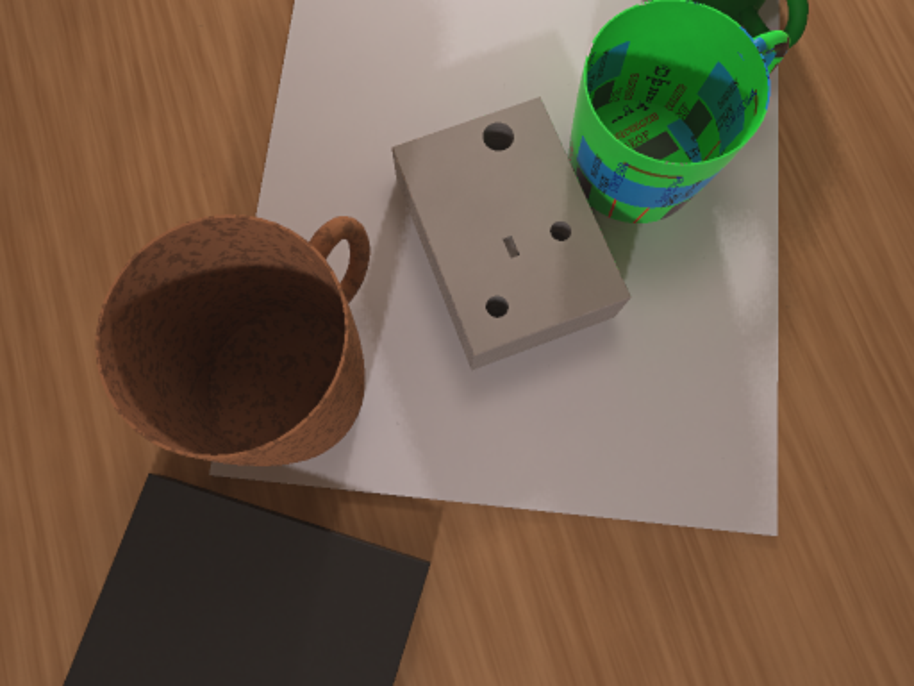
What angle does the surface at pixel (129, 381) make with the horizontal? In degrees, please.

89°

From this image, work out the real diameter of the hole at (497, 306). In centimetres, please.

1.1 centimeters

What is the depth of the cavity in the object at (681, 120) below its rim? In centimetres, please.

7.9 centimeters

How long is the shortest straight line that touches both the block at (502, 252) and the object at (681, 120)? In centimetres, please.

0.7 centimeters

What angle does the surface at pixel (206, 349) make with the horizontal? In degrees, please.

84°

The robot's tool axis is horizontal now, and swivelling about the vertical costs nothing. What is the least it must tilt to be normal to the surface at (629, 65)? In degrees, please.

4°

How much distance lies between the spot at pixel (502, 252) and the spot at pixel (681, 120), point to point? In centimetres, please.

14.9 centimeters

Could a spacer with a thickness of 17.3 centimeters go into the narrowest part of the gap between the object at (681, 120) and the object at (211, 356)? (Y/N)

N

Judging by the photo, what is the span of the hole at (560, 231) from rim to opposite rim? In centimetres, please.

1.1 centimeters

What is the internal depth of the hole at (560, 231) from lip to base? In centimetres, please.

1.5 centimeters

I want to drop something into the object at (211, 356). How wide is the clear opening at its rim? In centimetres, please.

9.4 centimeters

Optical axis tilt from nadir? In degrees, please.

13°

